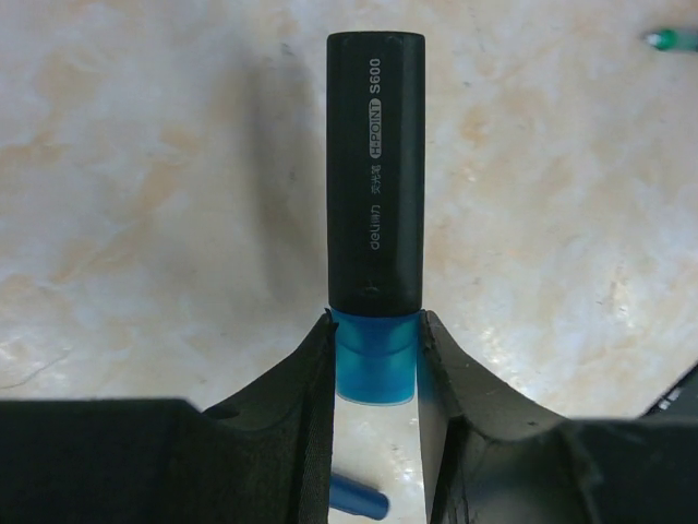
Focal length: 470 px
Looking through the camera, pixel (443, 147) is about 6.8 inches away.
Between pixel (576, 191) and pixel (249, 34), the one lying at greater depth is pixel (576, 191).
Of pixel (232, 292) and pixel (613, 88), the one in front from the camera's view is pixel (232, 292).
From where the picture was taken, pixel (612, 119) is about 7.8 inches away.
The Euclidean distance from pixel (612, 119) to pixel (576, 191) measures 1.4 inches.
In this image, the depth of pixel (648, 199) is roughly 8.6 inches.
